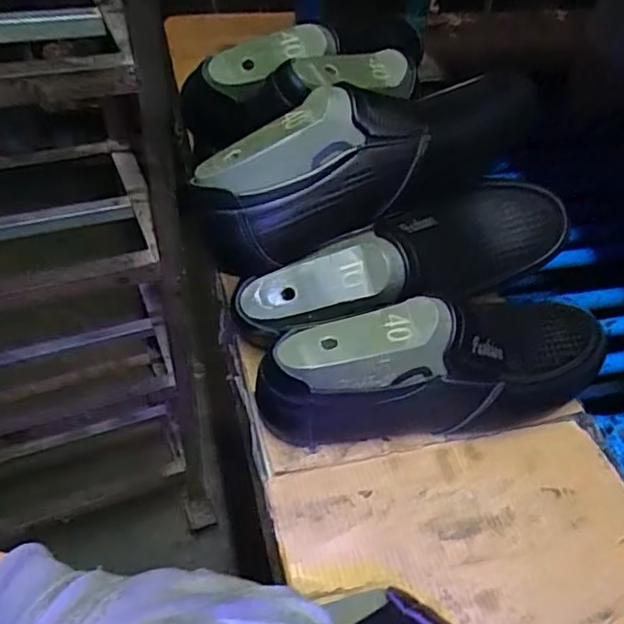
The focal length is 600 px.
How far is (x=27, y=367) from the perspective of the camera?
1024 millimetres

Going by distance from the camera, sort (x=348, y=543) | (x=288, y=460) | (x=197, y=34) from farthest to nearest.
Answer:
1. (x=197, y=34)
2. (x=288, y=460)
3. (x=348, y=543)

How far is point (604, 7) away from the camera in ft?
3.190

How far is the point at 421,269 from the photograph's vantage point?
0.408 metres

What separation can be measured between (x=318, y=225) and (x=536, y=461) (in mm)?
223

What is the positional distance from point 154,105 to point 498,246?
318mm

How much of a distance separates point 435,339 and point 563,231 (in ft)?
0.534

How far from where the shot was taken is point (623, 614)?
34.6 cm

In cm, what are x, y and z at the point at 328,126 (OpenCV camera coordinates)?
(1.1, -12.0, 38.5)

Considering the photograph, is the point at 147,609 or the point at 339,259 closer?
the point at 147,609

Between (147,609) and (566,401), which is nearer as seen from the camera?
(147,609)

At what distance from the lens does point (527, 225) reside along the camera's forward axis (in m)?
0.446

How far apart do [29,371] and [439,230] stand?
0.855m

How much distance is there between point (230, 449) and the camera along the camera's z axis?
116.5 centimetres

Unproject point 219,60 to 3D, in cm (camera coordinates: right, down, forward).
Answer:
(-7.3, -19.9, 47.0)

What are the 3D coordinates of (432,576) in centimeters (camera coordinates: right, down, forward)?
(7.1, 15.7, 35.3)

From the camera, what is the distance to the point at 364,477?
39.6 cm

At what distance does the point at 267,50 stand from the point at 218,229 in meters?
0.180

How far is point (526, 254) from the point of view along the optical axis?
442 millimetres

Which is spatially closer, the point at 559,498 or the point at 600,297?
the point at 559,498

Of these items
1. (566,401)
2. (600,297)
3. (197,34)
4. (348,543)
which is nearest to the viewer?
(348,543)

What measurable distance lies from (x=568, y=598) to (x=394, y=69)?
0.386 meters

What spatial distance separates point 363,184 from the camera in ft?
1.317
